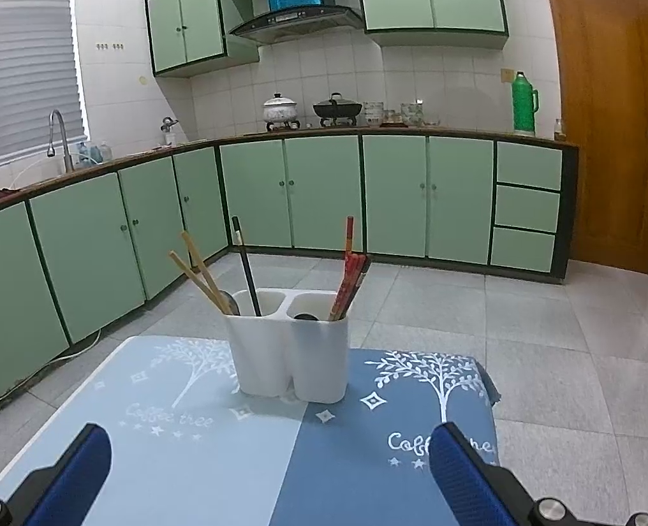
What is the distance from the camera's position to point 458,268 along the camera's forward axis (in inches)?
85.03

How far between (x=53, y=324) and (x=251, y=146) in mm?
1541

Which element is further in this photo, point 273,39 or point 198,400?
point 273,39

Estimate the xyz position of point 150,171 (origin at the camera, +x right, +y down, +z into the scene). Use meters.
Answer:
(-0.878, -0.500, 1.859)

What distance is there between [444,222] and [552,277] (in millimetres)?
701

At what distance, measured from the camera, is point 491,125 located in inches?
89.99

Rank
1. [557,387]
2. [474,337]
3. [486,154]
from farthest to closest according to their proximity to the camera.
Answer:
1. [486,154]
2. [474,337]
3. [557,387]

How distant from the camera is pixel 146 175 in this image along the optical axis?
5.996 feet

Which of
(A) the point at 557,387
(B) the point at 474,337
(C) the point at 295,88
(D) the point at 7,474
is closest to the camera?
(D) the point at 7,474

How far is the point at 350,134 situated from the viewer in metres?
2.100

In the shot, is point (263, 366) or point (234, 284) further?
point (234, 284)

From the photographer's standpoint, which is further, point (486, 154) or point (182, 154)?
point (182, 154)

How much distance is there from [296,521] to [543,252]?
2.072m

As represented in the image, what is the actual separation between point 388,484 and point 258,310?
0.258 metres

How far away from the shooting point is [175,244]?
207.7cm

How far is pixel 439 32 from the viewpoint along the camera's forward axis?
6.020 ft

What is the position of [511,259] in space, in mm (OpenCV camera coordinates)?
(1056, -52, 2020)

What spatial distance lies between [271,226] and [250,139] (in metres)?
0.577

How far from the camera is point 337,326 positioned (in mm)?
423

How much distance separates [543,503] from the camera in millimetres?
68

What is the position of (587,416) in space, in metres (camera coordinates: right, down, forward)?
(0.919, 0.464, 1.031)

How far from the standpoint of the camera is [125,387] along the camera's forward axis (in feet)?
1.631

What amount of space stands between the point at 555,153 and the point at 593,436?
1388 millimetres
